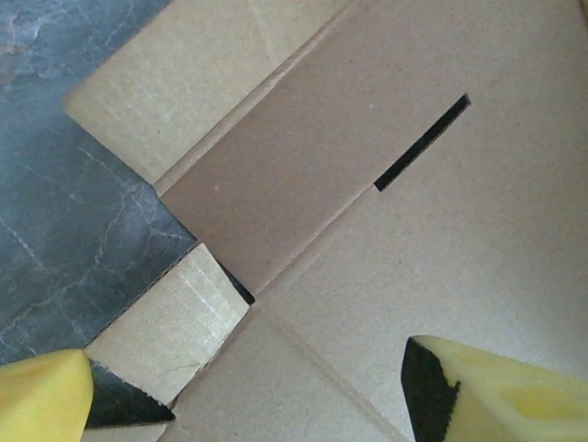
(1) Given the gripper's current pointing direction, how far ahead of the fingertips is the cardboard located at (467, 253) in centimetres? Roughly is fine. Leave out the unit.
Solution: 7
(2) Would the tool's pointing direction hit within 4.5 centimeters of the cardboard located at (467, 253)? Reply YES or NO.
Solution: NO
